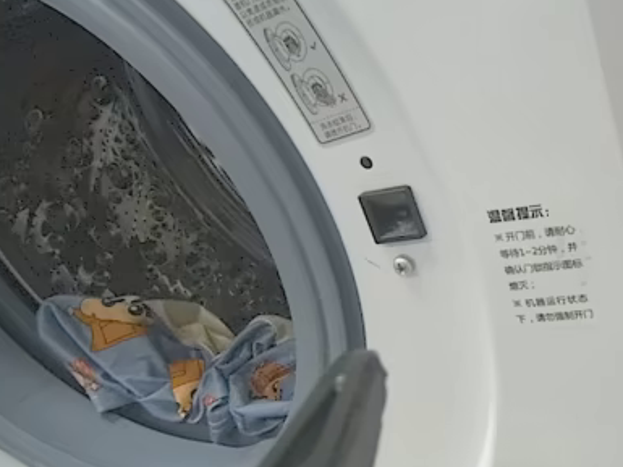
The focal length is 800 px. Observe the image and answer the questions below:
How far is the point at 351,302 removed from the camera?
352 millimetres

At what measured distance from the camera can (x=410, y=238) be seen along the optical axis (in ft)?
1.029

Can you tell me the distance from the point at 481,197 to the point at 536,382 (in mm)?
79

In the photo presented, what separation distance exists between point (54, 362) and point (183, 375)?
8.4 centimetres

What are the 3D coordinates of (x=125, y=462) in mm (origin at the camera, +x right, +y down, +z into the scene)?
(-110, 142, 536)

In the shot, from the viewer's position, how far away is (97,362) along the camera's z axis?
56.5 centimetres

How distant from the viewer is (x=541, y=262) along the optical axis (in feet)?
0.884

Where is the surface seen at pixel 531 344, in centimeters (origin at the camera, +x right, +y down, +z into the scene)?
(8.0, 4.2, 28.8)

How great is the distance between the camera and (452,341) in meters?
0.329

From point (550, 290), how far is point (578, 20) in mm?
96

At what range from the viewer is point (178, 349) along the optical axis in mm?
568

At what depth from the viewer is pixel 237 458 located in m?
0.519

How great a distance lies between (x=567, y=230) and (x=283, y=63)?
4.82 inches

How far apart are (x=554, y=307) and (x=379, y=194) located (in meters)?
0.081

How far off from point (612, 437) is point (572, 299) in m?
0.063

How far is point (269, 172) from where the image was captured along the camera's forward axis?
0.333 m

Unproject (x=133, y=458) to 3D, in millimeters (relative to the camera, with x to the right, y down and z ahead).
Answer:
(-106, 140, 538)

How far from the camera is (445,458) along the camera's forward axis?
0.362m
